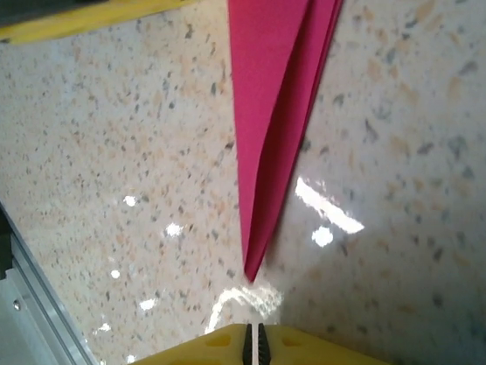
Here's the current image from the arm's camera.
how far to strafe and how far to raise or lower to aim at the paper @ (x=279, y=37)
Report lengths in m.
right: 0.004; up: 0.074

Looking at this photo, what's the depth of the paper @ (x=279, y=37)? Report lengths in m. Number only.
0.070

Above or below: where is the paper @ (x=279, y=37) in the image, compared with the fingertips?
above

